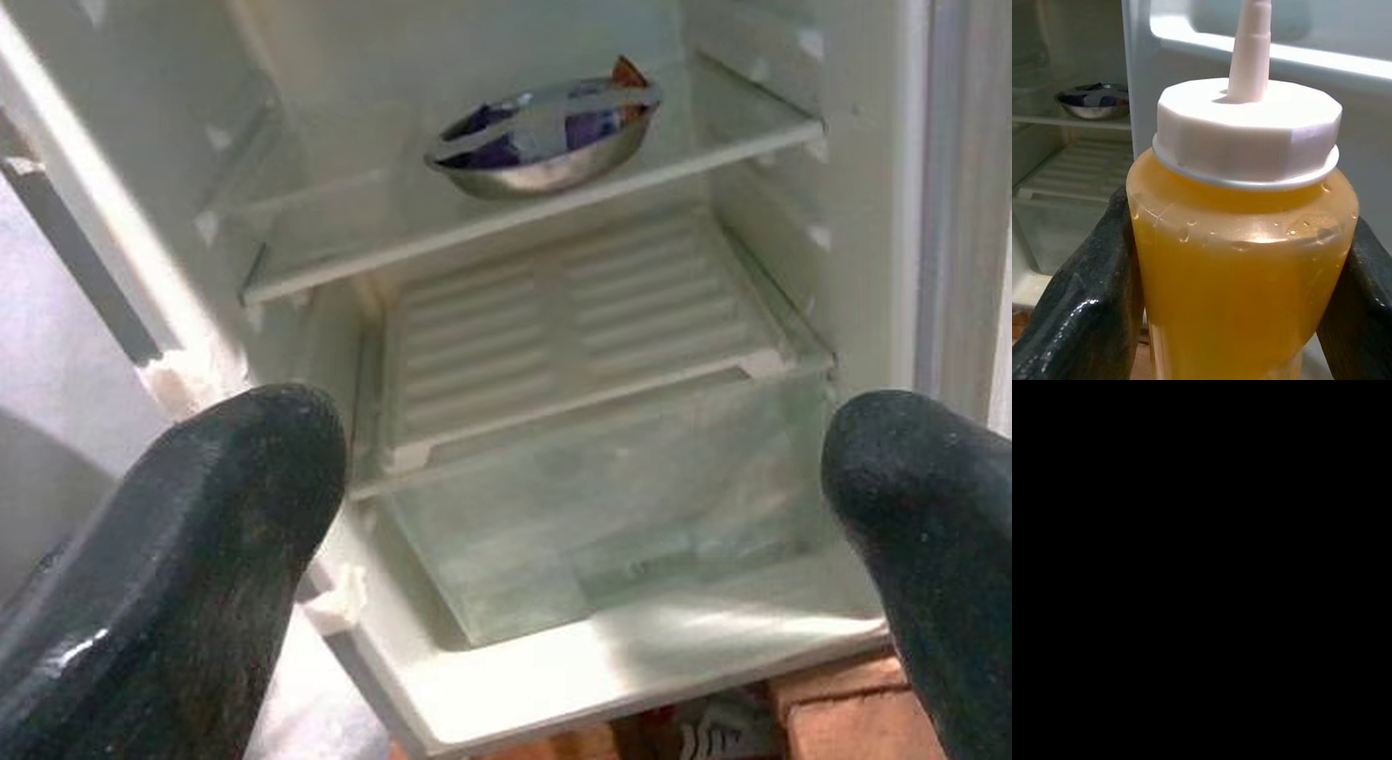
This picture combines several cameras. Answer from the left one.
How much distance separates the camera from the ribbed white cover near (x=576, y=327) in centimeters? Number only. 66.7
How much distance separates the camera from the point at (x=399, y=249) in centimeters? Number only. 51.2
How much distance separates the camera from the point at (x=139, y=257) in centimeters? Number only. 41.6
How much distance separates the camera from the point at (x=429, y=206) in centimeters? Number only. 52.0
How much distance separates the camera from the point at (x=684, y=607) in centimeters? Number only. 71.5
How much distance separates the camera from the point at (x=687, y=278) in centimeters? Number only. 67.7
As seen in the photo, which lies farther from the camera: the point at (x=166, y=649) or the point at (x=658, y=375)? point at (x=658, y=375)
